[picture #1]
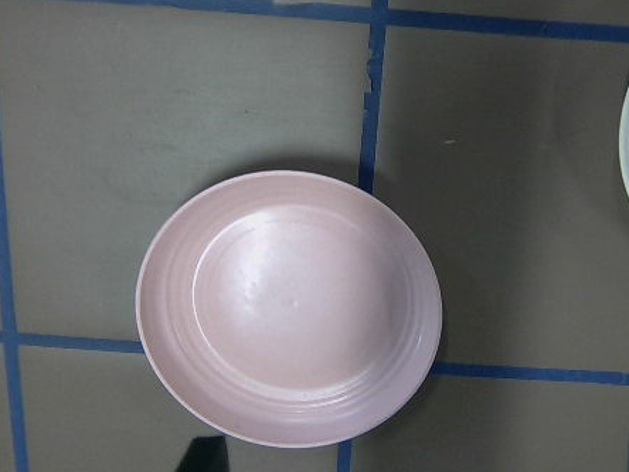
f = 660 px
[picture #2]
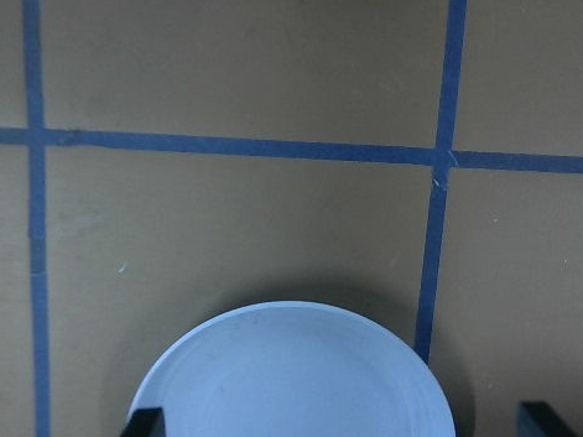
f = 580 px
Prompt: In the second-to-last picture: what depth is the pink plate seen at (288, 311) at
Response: About 0.464 m from the camera.

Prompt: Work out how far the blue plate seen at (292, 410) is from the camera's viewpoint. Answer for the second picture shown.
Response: The blue plate seen at (292, 410) sits about 0.365 m away.

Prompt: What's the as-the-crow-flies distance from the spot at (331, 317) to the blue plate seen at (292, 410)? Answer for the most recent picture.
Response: The distance is about 0.073 m.

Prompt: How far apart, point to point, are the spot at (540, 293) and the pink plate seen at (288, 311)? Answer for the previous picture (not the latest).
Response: Roughly 0.176 m.

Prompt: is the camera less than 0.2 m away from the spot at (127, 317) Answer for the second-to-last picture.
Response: no

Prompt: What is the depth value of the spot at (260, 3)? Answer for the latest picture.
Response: Maybe 0.318 m.

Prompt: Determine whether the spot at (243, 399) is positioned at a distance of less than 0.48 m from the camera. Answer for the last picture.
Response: yes

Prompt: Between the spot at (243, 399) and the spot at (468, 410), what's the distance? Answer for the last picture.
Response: 0.142 m or so.

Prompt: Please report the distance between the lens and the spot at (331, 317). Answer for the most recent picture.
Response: Its depth is about 0.336 m.

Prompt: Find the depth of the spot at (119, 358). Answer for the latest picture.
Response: Approximately 0.364 m.

